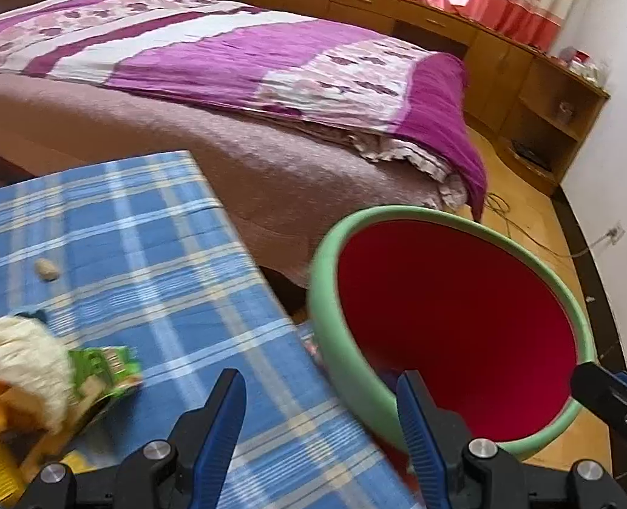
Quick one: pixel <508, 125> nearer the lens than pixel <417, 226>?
No
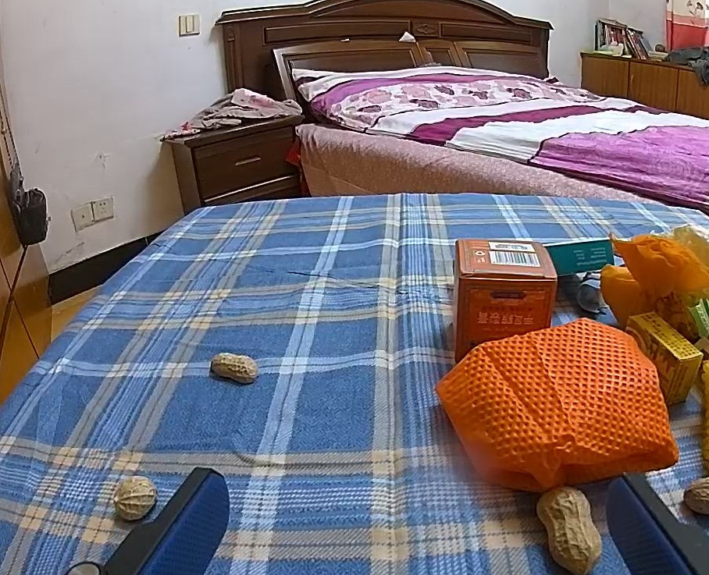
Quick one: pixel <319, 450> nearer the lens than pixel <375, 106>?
Yes
